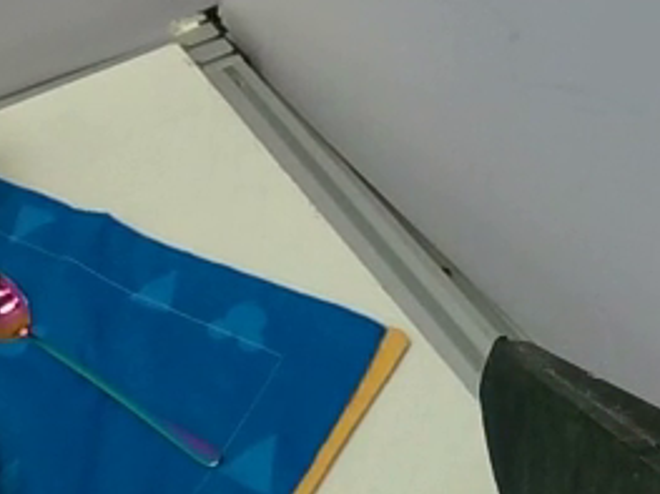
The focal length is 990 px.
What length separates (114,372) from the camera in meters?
0.544

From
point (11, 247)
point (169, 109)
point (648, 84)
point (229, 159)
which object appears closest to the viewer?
point (648, 84)

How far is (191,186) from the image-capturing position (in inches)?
25.95

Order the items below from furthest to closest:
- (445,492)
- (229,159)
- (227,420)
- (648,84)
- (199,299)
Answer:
(229,159) → (199,299) → (227,420) → (445,492) → (648,84)

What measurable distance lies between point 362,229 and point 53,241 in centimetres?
19.8

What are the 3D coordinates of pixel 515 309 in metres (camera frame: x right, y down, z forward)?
(0.104, 0.036, 0.588)

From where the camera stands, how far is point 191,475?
1.623 feet

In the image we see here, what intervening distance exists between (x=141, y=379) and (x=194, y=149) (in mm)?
204

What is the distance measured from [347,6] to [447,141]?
0.114m

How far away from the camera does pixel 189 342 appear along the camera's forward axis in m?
0.558

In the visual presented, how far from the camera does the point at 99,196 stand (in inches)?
25.87

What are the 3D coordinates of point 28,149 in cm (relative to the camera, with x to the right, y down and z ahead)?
(-22.1, -7.2, 70.2)

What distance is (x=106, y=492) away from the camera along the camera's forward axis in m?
0.488

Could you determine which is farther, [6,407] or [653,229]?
[6,407]

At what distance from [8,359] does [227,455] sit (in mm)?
149

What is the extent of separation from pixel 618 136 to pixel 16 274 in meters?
0.363

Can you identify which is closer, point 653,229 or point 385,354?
point 653,229

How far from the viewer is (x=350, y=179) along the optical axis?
2.222 ft

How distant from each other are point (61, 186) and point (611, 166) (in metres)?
0.374

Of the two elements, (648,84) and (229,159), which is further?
(229,159)

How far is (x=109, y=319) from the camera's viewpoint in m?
0.572

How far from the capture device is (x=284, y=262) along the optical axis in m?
0.601

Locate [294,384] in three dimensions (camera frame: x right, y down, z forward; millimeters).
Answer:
(-20, 73, 532)
